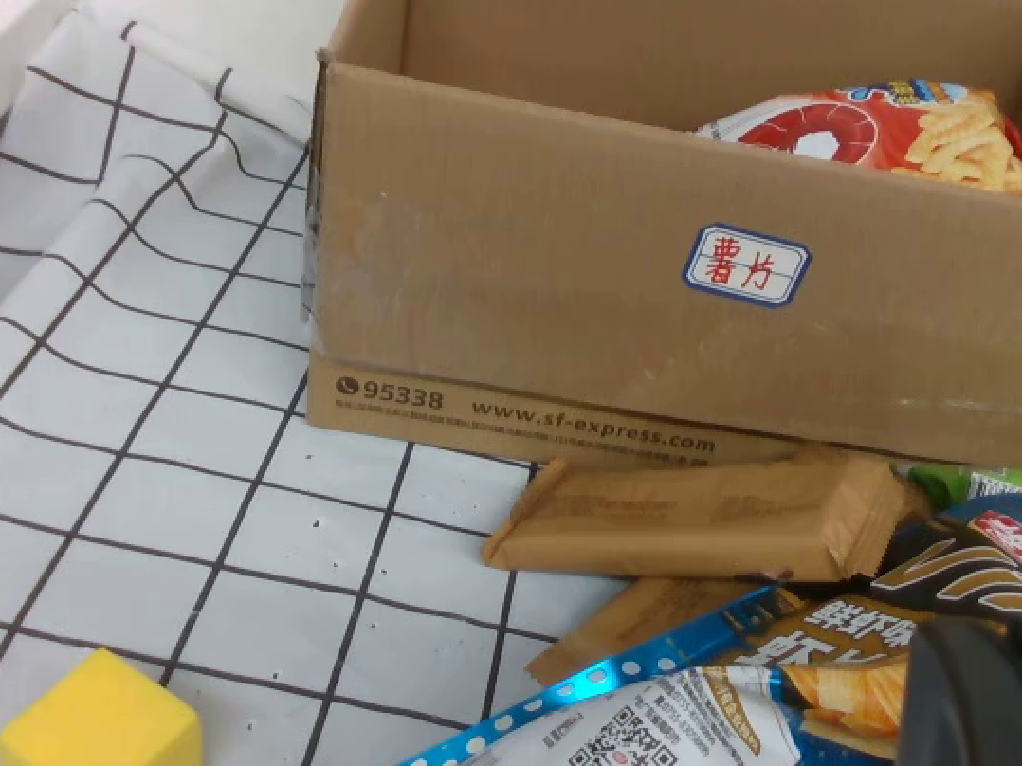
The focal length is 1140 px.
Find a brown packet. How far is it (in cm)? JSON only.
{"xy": [810, 516], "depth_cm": 36.2}
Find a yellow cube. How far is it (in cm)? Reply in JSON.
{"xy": [103, 759], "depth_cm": 29.9}
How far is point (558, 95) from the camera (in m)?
0.563
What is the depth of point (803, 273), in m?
0.391
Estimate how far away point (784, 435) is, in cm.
44.3
